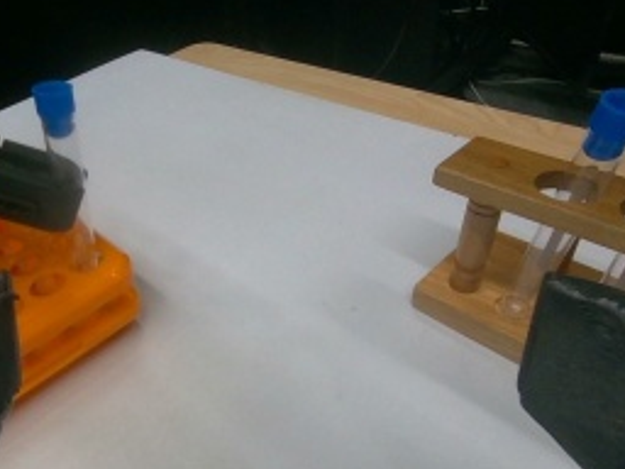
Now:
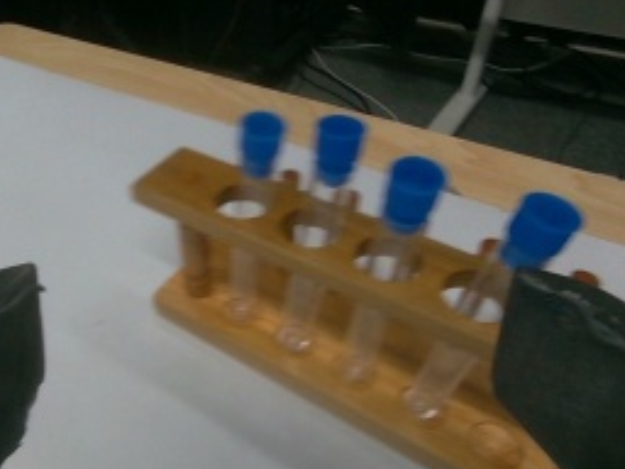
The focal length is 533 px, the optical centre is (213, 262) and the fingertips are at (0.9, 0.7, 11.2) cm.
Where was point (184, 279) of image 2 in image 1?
[448, 273]
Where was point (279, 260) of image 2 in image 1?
out of view
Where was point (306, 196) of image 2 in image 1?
out of view
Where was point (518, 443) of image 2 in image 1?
out of view
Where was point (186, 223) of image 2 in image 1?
[490, 207]
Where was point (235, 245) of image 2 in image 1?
[558, 230]
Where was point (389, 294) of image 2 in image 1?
out of view
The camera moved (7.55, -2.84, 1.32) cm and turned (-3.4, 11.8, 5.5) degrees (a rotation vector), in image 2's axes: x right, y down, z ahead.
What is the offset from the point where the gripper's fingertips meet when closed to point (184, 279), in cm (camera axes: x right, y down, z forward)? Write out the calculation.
Match in image 1: (448, 273)
Lens distortion: small
Corrected for the turn = (448, 273) rotated by (3.4, -11.8, -5.5) degrees = (325, 226)
Parallax in x = 325 − 184 = 141 px
Pixels from centre = 325 − 213 = 112 px
Depth = (focal length × move right − pixels from centre × move ahead) / parallax = (533 × 7.55 − 112 × 1.32) / 141 = (4024.15 − 147.84) / 141 = 3876.31 / 141 = 27.5 cm
Right of the camera = (x − centre x) × depth / focal length = (184 − 213) × 27.5 / 533 = -1.5 cm
Down from the camera = (y − centre y) × depth / focal length = (279 − 262) × 27.5 / 533 = 0.9 cm
From the fingertips = (right, down, depth) − fingertips = (-1.5, 0.9, 27.5) − (0.9, 0.7, 11.2) = (-2.4, 0.2, 16.3) cm
Would closing now pinch that exact spot? no
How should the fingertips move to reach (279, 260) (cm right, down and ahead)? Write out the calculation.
Match in image 1: out of view, so can't triangulate
Estimated depth ≈ 19.2 cm
Right of the camera = (x − centre x) × depth / focal length = (279 − 213) × 19.2 / 533 = 2.4 cm
Down from the camera = (y − centre y) × depth / focal length = (260 − 262) × 19.2 / 533 = -0.1 cm
From the fingertips = (right, down, depth) − fingertips = (2.4, -0.1, 19.2) − (0.9, 0.7, 11.2) = (1.5, -0.8, 8.0) cm
Would closing now pinch that exact spot? no
